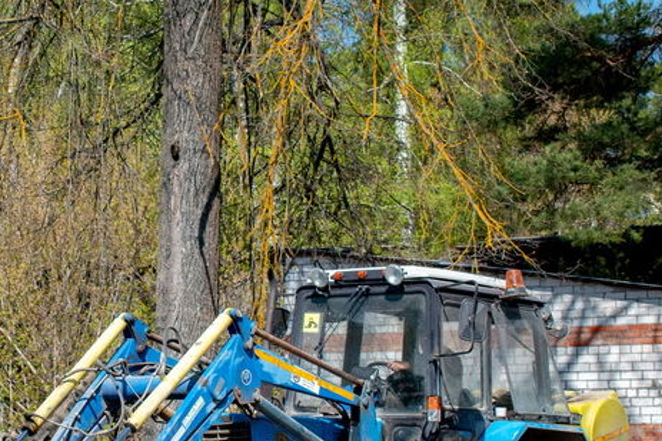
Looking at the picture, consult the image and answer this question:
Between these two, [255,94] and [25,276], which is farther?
[25,276]

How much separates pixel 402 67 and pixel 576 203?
251 inches

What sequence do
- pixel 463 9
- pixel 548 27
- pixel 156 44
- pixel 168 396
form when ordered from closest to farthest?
pixel 168 396 < pixel 463 9 < pixel 156 44 < pixel 548 27

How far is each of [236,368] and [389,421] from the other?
56.2 inches

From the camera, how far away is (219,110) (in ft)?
33.5

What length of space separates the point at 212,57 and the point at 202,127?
2.16ft

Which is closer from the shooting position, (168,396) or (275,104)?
(168,396)

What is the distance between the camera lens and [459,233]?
17.5 meters

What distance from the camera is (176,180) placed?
997 cm

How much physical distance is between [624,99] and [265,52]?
800cm

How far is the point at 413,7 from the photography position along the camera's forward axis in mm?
10159

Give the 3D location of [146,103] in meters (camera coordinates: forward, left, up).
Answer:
(11.52, 1.72, 1.10)

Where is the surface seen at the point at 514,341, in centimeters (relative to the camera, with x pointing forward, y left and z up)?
(947, -137, -92)

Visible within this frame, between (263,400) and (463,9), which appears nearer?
(263,400)

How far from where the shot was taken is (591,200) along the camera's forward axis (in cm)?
1549

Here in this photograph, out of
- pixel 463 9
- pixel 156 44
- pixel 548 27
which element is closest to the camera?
pixel 463 9

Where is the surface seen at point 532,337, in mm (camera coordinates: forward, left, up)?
(9770, -1552, -916)

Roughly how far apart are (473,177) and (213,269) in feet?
7.15

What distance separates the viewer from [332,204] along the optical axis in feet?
37.1

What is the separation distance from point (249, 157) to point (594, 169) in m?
6.71

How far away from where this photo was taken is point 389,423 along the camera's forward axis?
8.50m

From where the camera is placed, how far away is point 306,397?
28.4 ft

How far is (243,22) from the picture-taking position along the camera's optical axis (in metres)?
10.8
